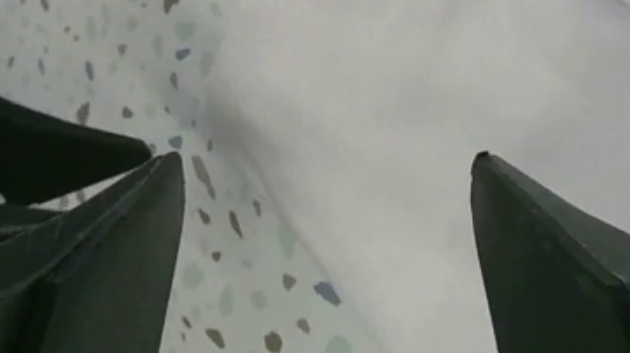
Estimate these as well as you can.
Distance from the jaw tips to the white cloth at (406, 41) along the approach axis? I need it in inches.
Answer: ~5.0 in
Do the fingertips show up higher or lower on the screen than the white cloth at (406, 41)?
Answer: lower
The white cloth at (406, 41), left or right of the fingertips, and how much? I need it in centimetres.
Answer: right 3.4 cm
